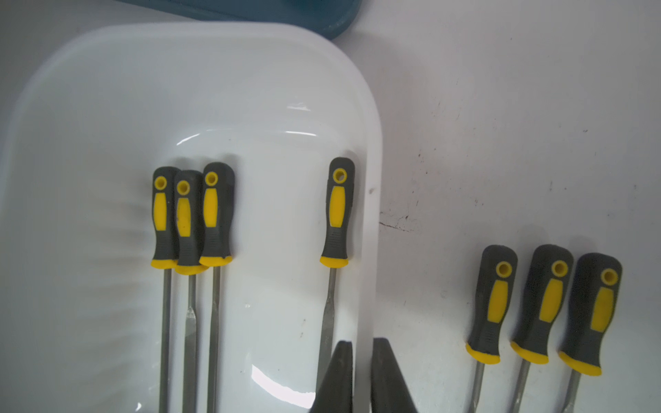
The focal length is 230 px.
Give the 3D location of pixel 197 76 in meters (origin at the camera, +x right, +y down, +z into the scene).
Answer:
(-0.074, -0.065, 0.116)

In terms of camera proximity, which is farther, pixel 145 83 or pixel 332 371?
pixel 145 83

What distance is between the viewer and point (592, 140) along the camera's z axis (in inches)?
5.75

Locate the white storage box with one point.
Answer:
[372,143]

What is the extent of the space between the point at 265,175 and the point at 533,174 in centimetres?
17.0

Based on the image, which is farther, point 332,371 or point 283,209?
point 283,209

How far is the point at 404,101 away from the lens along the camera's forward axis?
0.155 m

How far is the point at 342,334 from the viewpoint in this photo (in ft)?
0.476

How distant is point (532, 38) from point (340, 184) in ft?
0.526

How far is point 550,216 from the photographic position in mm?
144

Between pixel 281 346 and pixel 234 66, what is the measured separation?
0.491 feet

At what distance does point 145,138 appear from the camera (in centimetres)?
13.3

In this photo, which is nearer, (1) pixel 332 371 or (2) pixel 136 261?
(1) pixel 332 371

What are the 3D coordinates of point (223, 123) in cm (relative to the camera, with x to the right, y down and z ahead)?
(-7.4, -5.3, 14.3)

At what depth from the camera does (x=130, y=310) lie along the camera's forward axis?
0.452 feet

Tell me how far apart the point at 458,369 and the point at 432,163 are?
4.70 inches

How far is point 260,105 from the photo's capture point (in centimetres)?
13.2

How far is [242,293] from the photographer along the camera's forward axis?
150 millimetres
